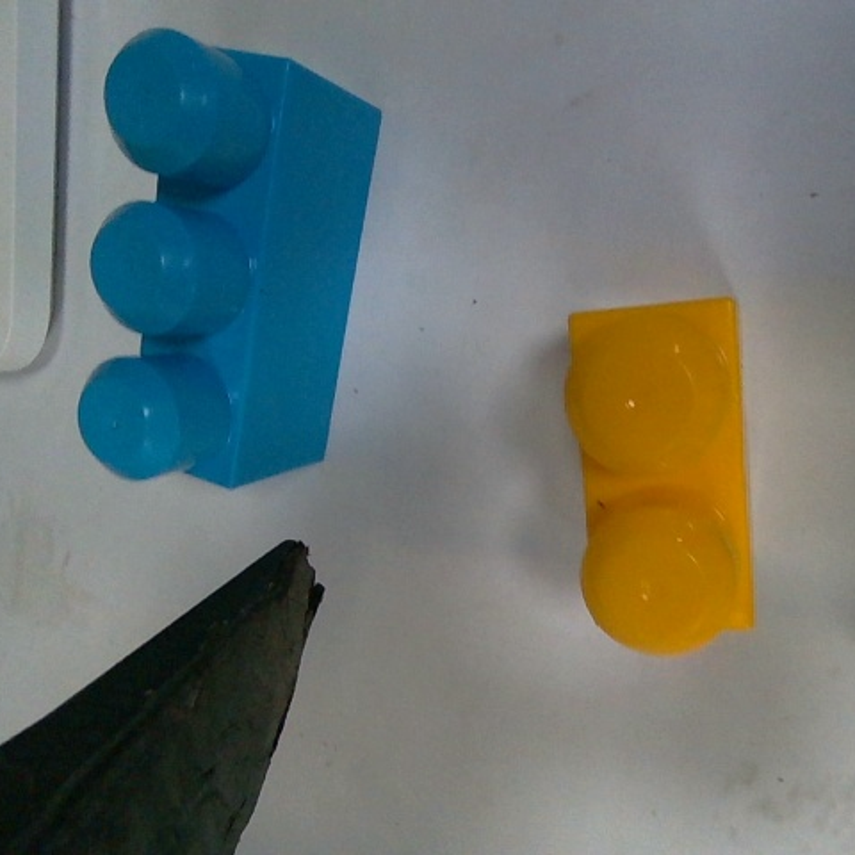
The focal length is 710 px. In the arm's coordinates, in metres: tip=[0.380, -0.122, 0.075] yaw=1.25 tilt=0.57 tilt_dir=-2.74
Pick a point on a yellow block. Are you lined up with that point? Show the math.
Yellow block: pixel (654, 387)
Spot straight below the gripper: (632, 538)
Offset right in the image ≈ 0.003 m
Offset up in the image ≈ 0.025 m
Image right, in the arm's axes = (cos(yaw), sin(yaw)) = (cos(1.25), sin(1.25)) = (0.315, 0.949)
Image up, in the arm's axes = (-sin(yaw), cos(yaw)) = (-0.949, 0.315)
Move = offset right × image right + offset up × image up = 0.003 × (0.315, 0.949) + 0.025 × (-0.949, 0.315) = (-0.023, 0.011) m
Target = tip + move = (0.380, -0.122) + (-0.023, 0.011) = (0.357, -0.111) m
Distance to move = √((-0.023)² + 0.011²) = 0.025 m
Lined up (within 0.02 m)? 0.025 ≥ 0.02, so no
